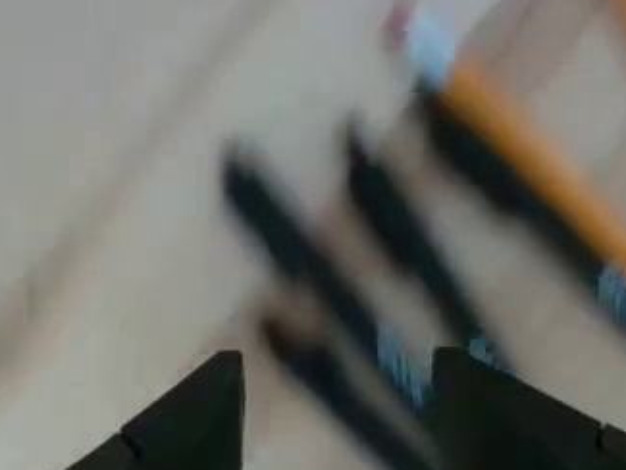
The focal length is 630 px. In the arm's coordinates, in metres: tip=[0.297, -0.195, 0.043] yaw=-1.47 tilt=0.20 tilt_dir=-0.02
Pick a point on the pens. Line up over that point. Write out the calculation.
Pens: at (395, 361)
Spot straight below the gripper: (310, 307)
Error right in the picture ~ 0.022 m
Error up in the picture ~ -0.014 m
Picture right, in the arm's axes = (cos(yaw), sin(yaw)) = (cos(-1.47), sin(-1.47)) = (0.101, -0.995)
Picture up, in the arm's axes = (-sin(yaw), cos(yaw)) = (0.995, 0.101)
Move = error right * picture right + error up * picture up = 0.022 * (0.101, -0.995) + (-0.014) * (0.995, 0.101) = (-0.012, -0.023) m
New position = tip + move = (0.297, -0.195) + (-0.012, -0.023) = (0.285, -0.218) m
Length of the move = sqrt((-0.012)**2 + (-0.023)**2) = 0.026 m
Lined up before moving (within 0.02 m)? 0.026 >= 0.02, so no
